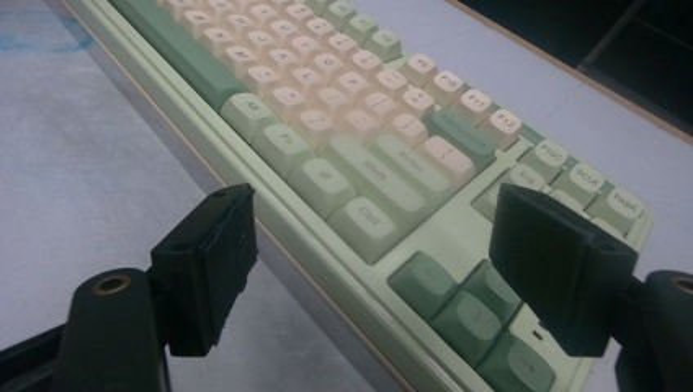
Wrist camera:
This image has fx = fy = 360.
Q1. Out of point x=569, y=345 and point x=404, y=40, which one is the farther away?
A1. point x=404, y=40

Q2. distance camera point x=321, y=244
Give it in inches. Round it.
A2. 5 in

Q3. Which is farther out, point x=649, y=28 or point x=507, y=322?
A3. point x=649, y=28

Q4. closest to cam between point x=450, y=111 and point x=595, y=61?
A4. point x=450, y=111

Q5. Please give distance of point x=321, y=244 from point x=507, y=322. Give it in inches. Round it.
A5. 3 in

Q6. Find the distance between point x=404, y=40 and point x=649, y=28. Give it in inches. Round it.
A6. 53 in

